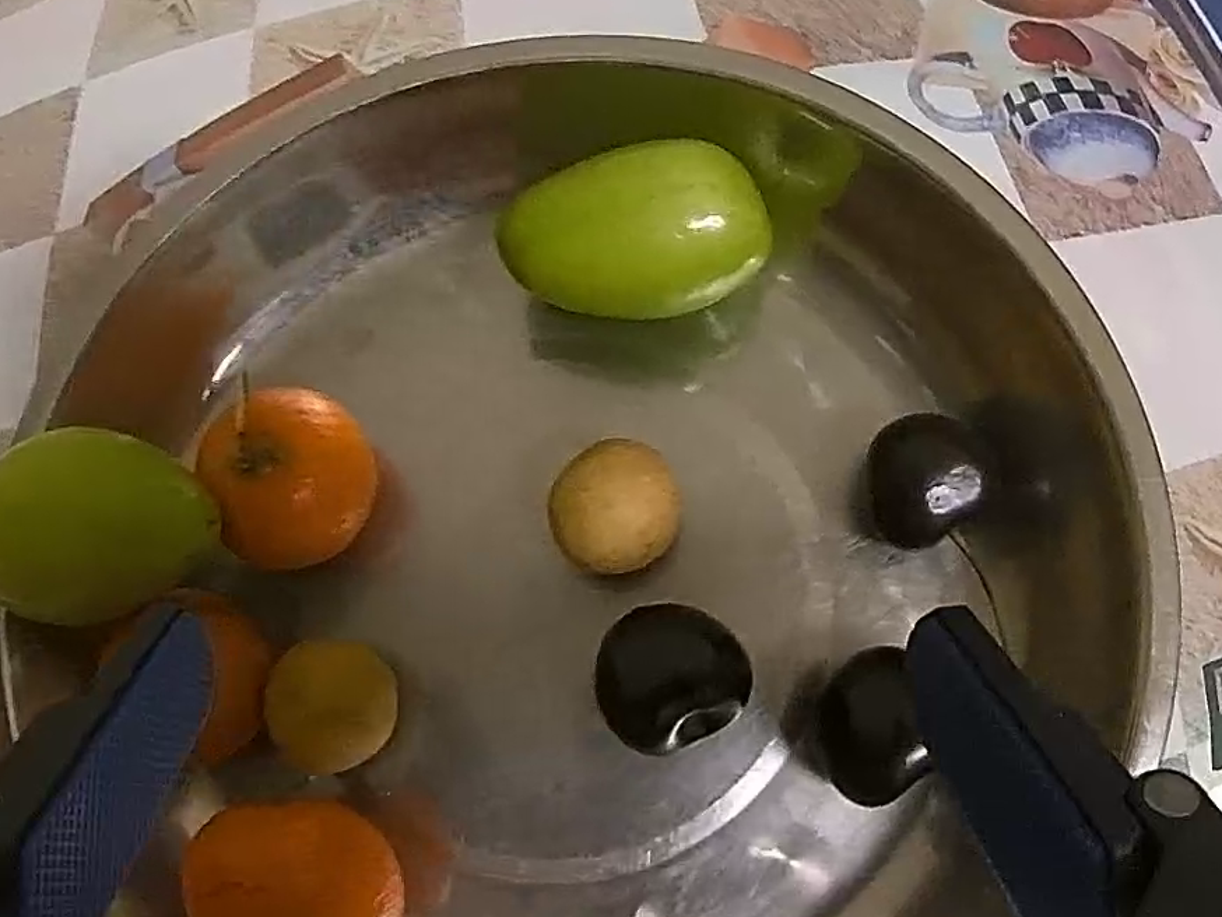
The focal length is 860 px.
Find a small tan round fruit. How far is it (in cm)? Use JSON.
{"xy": [614, 506], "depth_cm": 15.2}
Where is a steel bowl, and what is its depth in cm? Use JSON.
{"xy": [1103, 392], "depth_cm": 13.4}
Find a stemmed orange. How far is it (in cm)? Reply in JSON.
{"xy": [285, 478], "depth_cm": 15.4}
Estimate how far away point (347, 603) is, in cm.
17.3
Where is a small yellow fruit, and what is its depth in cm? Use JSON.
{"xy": [330, 706], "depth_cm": 14.6}
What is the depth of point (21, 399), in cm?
20.6
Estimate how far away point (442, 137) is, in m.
0.190
